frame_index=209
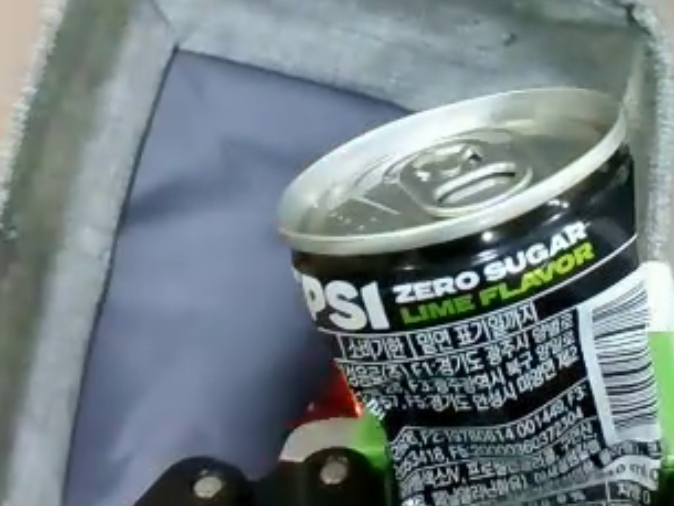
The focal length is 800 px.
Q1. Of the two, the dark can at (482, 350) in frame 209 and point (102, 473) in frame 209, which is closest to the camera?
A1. the dark can at (482, 350) in frame 209

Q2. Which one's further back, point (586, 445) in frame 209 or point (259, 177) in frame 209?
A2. point (259, 177) in frame 209

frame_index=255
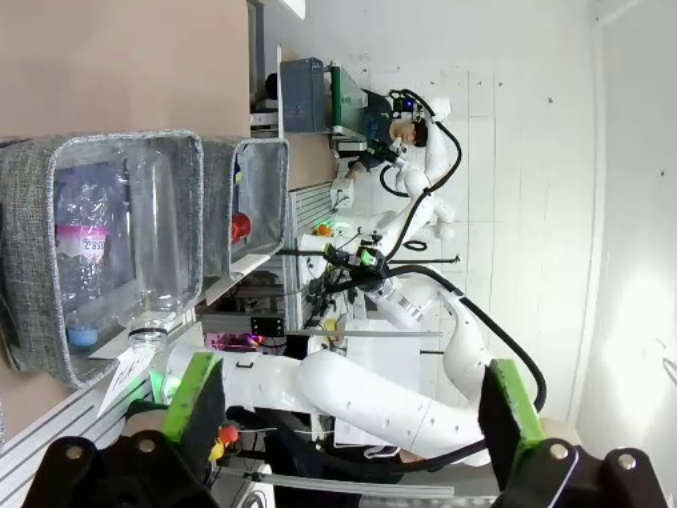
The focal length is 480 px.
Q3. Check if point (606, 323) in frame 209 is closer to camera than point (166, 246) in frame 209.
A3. yes

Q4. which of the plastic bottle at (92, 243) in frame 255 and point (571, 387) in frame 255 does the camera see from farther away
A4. point (571, 387) in frame 255

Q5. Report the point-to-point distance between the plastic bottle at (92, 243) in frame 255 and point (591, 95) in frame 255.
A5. 4249 millimeters

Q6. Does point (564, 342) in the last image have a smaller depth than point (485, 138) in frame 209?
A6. no

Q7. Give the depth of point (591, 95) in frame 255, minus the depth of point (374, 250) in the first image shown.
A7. 3572 millimeters

